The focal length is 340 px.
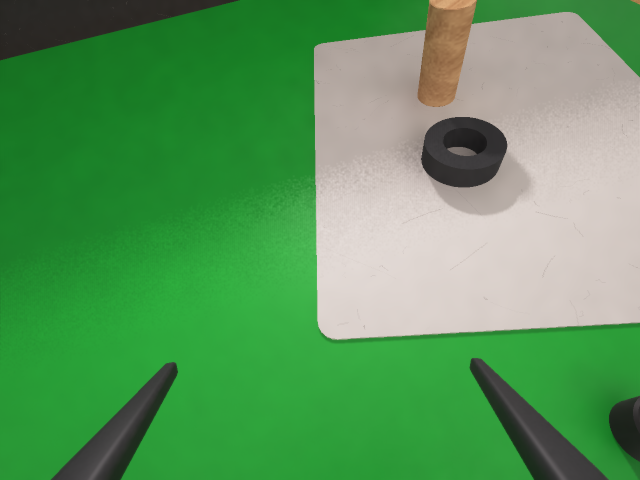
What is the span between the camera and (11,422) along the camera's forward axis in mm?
204

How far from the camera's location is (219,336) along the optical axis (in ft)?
0.72

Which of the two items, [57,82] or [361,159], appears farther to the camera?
[57,82]

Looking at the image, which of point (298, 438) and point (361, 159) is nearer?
point (298, 438)

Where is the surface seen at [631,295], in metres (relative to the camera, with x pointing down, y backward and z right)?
(0.033, -0.202, 0.183)

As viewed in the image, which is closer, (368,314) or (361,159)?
(368,314)

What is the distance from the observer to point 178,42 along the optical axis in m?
0.46

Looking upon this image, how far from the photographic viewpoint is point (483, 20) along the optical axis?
1.313ft

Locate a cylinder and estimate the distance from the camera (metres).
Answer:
[444, 50], 0.277 metres

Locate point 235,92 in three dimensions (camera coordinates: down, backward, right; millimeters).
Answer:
(-161, -375, -92)

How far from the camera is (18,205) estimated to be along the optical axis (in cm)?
31.2

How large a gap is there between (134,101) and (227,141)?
0.15 meters

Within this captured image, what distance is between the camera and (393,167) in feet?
0.93

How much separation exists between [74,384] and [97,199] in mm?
162

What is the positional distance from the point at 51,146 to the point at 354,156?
31.6cm

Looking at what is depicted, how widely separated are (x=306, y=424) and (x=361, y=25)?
17.42 inches

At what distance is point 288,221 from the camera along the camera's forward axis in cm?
26.5

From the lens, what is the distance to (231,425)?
189 millimetres
